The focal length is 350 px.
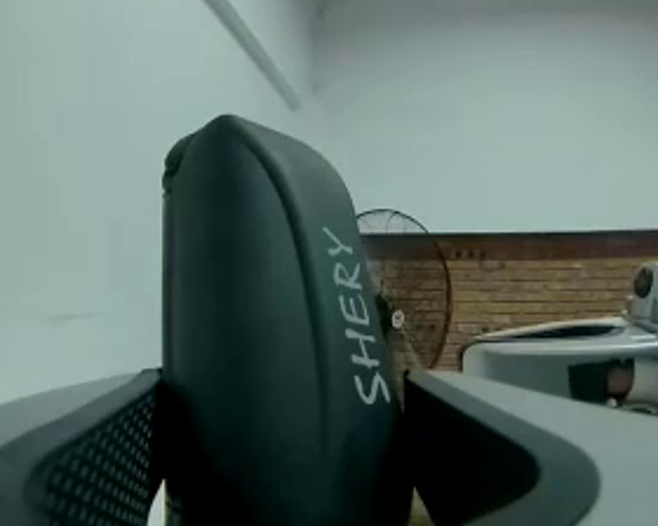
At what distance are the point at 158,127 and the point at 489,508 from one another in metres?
1.000

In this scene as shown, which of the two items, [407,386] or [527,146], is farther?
[527,146]

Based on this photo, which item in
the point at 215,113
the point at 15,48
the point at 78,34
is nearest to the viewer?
the point at 15,48

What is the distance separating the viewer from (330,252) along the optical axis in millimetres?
110

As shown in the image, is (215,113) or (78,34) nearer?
(78,34)

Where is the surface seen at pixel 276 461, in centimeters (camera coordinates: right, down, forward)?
(-1.3, 5.5, 9.3)

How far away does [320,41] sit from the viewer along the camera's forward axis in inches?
79.03

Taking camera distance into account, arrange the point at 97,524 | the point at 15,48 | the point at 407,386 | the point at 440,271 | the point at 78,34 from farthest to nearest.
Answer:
the point at 440,271
the point at 78,34
the point at 15,48
the point at 407,386
the point at 97,524

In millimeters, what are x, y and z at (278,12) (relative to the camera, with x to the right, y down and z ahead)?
(-218, -1212, 1450)

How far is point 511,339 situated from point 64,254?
74.3 cm

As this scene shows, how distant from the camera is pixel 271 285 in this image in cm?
10.1

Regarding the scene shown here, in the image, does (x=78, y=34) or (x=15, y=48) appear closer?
(x=15, y=48)

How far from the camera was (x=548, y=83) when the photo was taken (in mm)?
1709

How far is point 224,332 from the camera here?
3.90 inches

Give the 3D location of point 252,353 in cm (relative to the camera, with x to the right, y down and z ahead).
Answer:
(-2.1, 2.6, 9.7)

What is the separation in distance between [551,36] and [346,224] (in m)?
2.434

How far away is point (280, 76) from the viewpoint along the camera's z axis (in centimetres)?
152.6

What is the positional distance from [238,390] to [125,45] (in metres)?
0.926

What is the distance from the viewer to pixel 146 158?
0.807 meters

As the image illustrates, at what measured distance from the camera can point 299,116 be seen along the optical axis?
1.936 metres

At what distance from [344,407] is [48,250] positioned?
705mm

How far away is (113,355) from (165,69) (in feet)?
2.558

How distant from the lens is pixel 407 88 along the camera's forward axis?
1.877 metres
